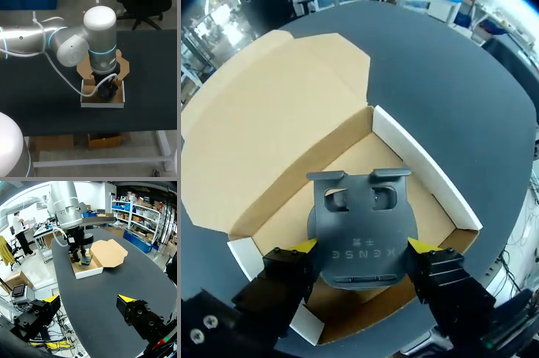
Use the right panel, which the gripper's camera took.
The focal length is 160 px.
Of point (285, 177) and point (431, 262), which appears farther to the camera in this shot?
point (285, 177)

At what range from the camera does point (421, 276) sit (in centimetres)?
7.0

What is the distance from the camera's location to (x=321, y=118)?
12.6 centimetres

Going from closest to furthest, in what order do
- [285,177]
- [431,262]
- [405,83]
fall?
[431,262]
[285,177]
[405,83]

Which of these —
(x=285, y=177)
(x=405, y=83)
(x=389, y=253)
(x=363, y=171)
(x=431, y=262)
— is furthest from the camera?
(x=405, y=83)

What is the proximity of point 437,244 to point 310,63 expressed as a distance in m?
0.229

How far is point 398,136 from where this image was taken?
0.442 feet

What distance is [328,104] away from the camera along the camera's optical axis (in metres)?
0.126

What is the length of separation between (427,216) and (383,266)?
76 mm

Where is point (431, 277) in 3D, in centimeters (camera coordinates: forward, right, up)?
(6.0, 3.5, -4.8)

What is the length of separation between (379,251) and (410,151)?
89mm

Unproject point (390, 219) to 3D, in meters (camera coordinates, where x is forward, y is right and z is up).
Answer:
(0.101, 0.021, -0.027)

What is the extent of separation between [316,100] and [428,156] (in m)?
0.109

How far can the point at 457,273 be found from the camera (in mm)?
58

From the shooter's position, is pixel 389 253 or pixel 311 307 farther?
pixel 311 307

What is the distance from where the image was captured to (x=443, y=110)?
17.2 cm

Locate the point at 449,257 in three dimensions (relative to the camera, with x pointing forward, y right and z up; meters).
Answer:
(0.067, 0.048, -0.042)

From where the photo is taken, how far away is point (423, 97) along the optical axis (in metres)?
0.176

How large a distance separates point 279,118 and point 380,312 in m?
0.195

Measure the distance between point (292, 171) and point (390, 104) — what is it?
0.135 m

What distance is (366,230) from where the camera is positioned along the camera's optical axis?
3.97 inches

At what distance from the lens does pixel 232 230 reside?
115 mm
